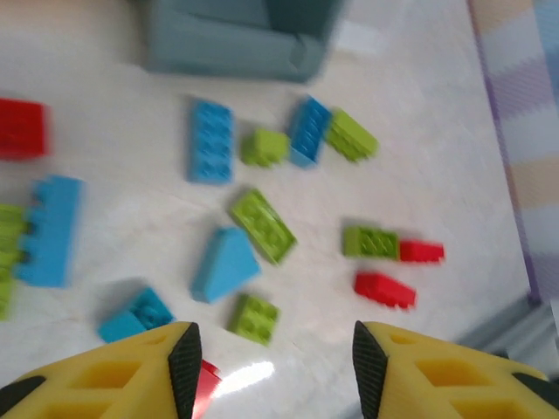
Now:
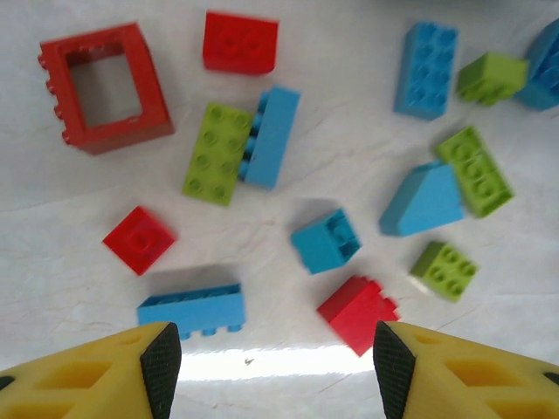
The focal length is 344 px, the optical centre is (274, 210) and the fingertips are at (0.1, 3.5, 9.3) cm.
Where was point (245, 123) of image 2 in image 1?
[14, 219]
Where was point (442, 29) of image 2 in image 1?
[218, 108]
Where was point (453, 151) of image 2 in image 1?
[244, 210]
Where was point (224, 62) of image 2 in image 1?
out of view
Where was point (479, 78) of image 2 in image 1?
[254, 149]
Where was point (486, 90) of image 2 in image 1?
[261, 157]
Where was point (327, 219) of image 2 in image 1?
[136, 301]
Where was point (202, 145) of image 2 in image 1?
out of view
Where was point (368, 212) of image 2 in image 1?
[178, 281]
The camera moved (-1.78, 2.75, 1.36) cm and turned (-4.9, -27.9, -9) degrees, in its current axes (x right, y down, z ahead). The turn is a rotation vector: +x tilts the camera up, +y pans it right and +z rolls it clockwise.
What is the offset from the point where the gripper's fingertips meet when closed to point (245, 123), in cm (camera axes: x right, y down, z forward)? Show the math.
Same point in image 1: (14, 219)
Lens distortion: small
With the camera's turn undone = (14, 219) rotated by (4.9, 27.9, 9) degrees = (221, 169)
Parallax in y = 169 − 123 = 46 px
Pixels from centre = 169 − 210 = -41 px
Depth = (focal length × move down − pixels from centre × move ahead) ÷ parallax = (344 × 2.75 − (-41) × 1.36) ÷ 46 = (946 − (-55.76)) ÷ 46 = 1001.76 ÷ 46 = 21.8 cm
Right of the camera = (x − centre x) × depth ÷ focal length = (245 − 274) × 21.8 ÷ 344 = -1.8 cm
Down from the camera = (y − centre y) × depth ÷ focal length = (123 − 210) × 21.8 ÷ 344 = -5.5 cm
Offset = (right, down, depth) − fingertips = (-1.8, -5.5, 21.8) − (0.1, 3.5, 9.3) = (-1.9, -9.0, 12.5) cm
Between the fingers? no
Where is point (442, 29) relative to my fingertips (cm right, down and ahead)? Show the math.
Same point in image 1: (218, 108)
Lens distortion: small
With the camera's turn undone = (218, 108) rotated by (4.9, 27.9, 9) degrees = (412, 74)
Parallax in y = 74 − 29 = 45 px
Pixels from centre = 74 − 210 = -136 px
Depth = (focal length × move down − pixels from centre × move ahead) ÷ parallax = (344 × 2.75 − (-136) × 1.36) ÷ 45 = (946 − (-184.96)) ÷ 45 = 1130.96 ÷ 45 = 25.1 cm
Right of the camera ≈ 12.4 cm
Down from the camera ≈ -13.4 cm
Offset = (right, down, depth) − fingertips = (12.4, -13.4, 25.1) − (0.1, 3.5, 9.3) = (12.3, -16.9, 15.8) cm
Between the fingers? no
